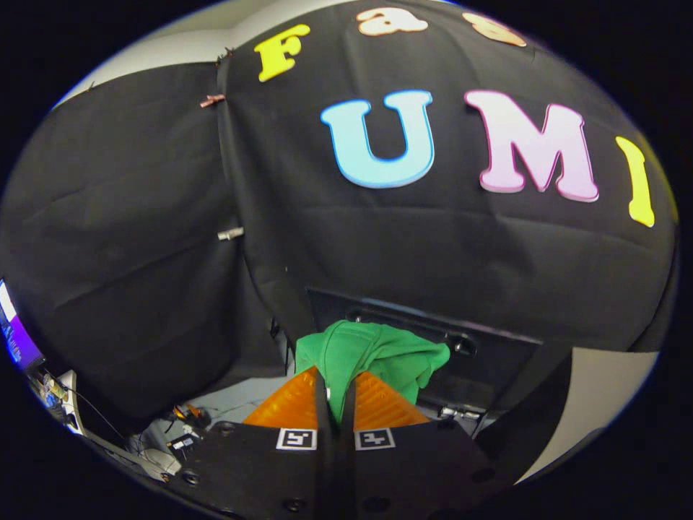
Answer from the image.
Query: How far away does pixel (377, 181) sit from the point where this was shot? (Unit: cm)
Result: The camera is 61.4 centimeters from pixel (377, 181).
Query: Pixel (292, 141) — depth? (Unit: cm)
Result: That's 67.2 centimeters.
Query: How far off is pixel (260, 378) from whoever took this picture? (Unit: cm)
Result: Roughly 110.5 centimeters.
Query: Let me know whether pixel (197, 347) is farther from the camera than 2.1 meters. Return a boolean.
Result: false
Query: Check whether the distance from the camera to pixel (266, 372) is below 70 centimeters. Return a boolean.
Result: false
